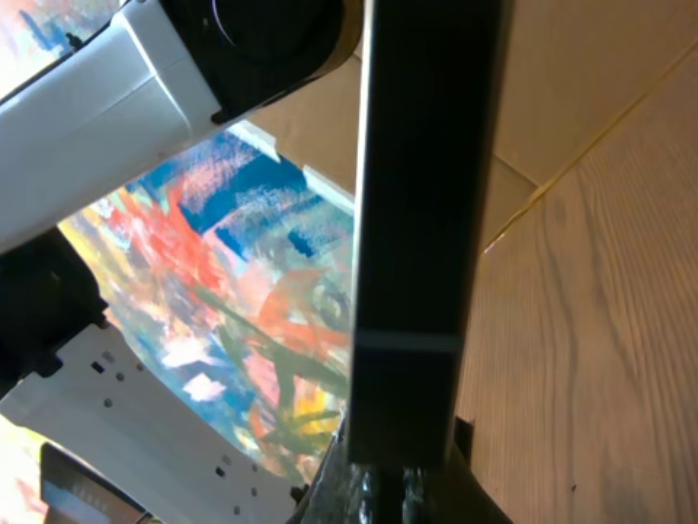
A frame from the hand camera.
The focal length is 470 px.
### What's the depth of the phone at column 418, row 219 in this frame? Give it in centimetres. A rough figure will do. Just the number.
5

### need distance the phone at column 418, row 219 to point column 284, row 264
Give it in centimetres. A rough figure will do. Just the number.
94

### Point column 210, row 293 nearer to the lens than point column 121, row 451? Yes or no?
No

